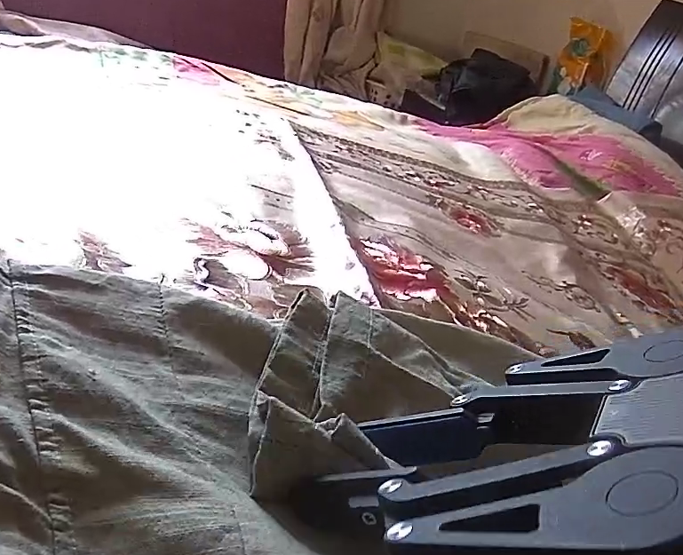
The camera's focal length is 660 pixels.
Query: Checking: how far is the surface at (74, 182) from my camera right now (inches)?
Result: 17.6 inches, roughly.
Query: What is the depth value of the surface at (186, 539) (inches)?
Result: The depth is 6.5 inches.
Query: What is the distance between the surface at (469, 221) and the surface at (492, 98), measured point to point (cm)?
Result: Roughly 108.3 centimetres in a straight line.
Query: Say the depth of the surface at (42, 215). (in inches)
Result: The camera is 14.7 inches from the surface at (42, 215).
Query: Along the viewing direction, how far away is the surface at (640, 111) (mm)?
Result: 1544 millimetres from the camera.
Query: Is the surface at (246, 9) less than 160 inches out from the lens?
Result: Yes.
